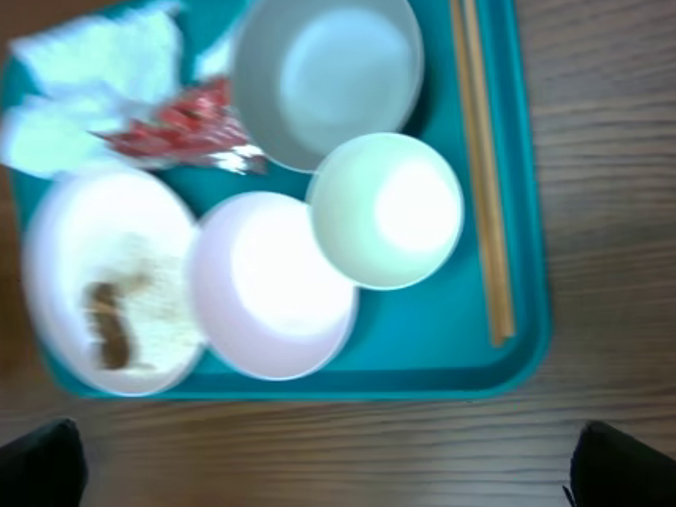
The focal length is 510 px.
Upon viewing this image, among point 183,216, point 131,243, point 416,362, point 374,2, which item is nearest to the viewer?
point 374,2

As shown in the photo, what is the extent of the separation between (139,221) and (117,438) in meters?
0.200

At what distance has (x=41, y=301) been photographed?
433 mm

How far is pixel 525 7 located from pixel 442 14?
0.155 feet

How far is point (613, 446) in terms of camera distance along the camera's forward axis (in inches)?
3.26

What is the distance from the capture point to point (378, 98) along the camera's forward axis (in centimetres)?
32.5

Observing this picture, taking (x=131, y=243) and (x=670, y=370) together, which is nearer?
(x=670, y=370)

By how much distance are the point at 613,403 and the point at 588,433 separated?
0.243m

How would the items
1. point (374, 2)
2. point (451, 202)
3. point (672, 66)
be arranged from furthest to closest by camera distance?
point (374, 2), point (672, 66), point (451, 202)

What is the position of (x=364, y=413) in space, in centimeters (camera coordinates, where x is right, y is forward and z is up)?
(1.9, 35.7, -11.2)

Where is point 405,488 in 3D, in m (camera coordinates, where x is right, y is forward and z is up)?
(0.047, 0.351, -0.163)

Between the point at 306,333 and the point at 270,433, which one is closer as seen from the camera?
the point at 306,333

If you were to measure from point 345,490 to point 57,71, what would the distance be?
15.85 inches

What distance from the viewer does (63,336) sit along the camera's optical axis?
17.06 inches

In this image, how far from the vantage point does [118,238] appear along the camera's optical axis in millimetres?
412

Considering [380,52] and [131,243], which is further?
[131,243]

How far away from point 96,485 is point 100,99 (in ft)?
1.135

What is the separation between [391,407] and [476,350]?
0.237 ft

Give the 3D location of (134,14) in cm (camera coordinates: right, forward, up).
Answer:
(-14.9, 37.2, 17.5)

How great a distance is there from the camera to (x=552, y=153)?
29.8cm

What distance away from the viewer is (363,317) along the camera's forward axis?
34.8 centimetres

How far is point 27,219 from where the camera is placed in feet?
1.455

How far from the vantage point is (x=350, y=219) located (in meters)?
0.266
